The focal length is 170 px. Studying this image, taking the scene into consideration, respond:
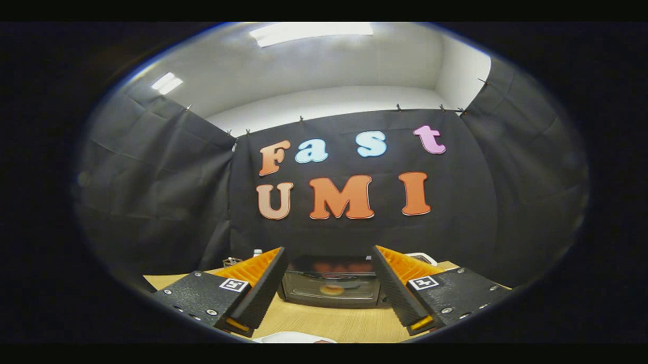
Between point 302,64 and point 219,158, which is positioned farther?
point 302,64

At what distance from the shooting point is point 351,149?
3.532ft

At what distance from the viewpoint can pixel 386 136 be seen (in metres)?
1.04

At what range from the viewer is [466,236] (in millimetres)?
690

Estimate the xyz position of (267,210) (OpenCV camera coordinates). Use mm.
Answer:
(-391, 221, 1125)

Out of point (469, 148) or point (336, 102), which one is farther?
point (336, 102)

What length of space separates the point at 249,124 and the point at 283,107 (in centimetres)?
51.2

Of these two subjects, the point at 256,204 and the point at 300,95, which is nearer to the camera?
the point at 256,204

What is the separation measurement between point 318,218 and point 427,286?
96.2 cm

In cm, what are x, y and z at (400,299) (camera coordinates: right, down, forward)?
(4.2, 7.5, 6.7)

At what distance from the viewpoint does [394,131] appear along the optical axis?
3.404 ft

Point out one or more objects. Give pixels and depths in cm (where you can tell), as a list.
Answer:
- wooden bench (335,322)
- white ceiling (315,67): 167.6 cm
- oven (331,281): 35.1 cm
- white plate (293,338)
- black cloth wall (161,204)

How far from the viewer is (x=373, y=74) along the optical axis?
68.54 inches

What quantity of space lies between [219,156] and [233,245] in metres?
0.80

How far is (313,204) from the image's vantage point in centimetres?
103.6

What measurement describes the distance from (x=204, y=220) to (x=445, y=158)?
1.67 m

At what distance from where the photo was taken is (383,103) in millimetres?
1726

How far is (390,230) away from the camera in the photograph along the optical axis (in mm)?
855
